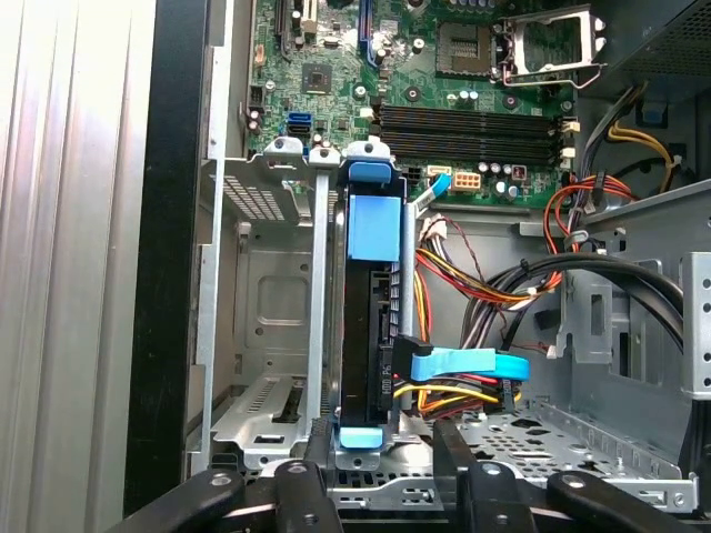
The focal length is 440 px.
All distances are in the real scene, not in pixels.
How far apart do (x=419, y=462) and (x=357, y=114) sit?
0.793 feet

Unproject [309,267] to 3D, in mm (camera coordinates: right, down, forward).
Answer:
(-34, -4, 328)

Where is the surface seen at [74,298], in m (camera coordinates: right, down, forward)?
(-0.207, 0.019, 0.321)

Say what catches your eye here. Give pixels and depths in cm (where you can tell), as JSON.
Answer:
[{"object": "disk", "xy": [369, 322], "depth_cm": 17.9}, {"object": "blue flat data cable", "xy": [467, 364]}]

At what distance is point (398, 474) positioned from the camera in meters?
0.169

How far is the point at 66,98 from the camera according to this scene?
329mm

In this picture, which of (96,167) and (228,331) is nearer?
(228,331)

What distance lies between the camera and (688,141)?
0.347m

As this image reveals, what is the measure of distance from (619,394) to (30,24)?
49.3cm

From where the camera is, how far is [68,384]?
317mm

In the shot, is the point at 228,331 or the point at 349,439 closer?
the point at 349,439

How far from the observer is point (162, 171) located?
0.156 meters

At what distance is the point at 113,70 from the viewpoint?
13.10 inches

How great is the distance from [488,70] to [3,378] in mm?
422

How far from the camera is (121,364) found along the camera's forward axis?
320mm

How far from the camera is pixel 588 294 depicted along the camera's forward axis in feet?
0.927

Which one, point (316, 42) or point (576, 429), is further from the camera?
point (316, 42)

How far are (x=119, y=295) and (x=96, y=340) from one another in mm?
36
